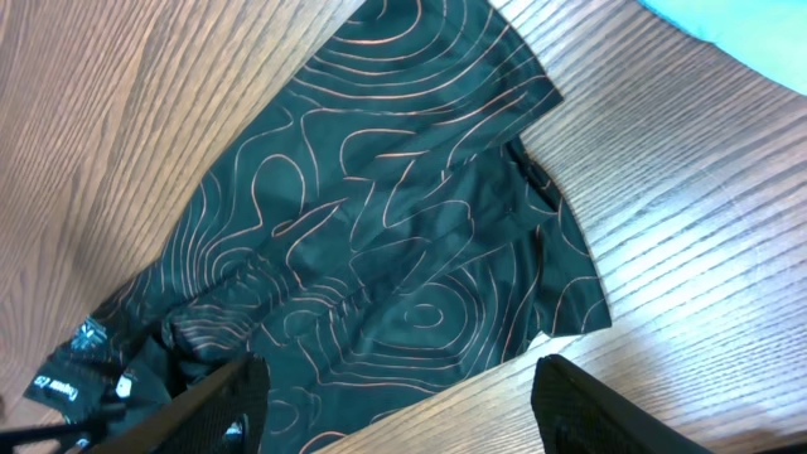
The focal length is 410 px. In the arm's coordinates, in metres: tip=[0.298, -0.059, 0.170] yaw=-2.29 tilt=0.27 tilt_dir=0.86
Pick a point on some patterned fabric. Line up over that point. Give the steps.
Patterned fabric: pixel (376, 259)
Spot straight below the gripper: (475, 173)
Gap right in the image ≈ -0.066 m
Gap up in the image ≈ -0.071 m
Image right, in the arm's axes = (cos(yaw), sin(yaw)) = (cos(-2.29), sin(-2.29)) = (-0.659, -0.752)
Image up, in the arm's axes = (-sin(yaw), cos(yaw)) = (0.752, -0.659)
Move = gap right * image right + gap up * image up = -0.066 * (-0.659, -0.752) + (-0.071) * (0.752, -0.659) = (-0.010, 0.096) m
Goal = tip + move = (0.298, -0.059) + (-0.010, 0.096) = (0.288, 0.037) m
Length of the move = sqrt((-0.010)^2 + 0.096^2) = 0.097 m
Lined up to begin with (within 0.02 m)? 0.097 >= 0.02, so no
